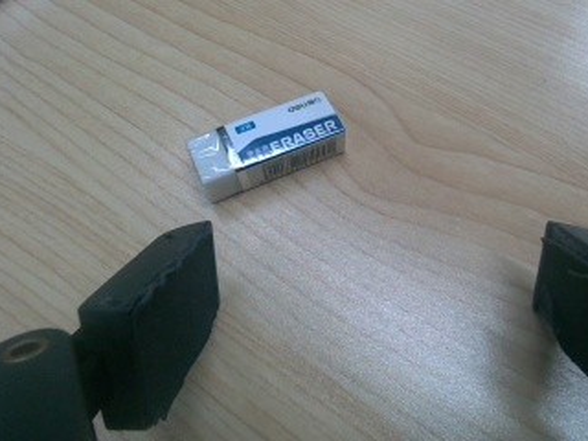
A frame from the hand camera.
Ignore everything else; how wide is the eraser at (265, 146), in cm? 2 centimeters
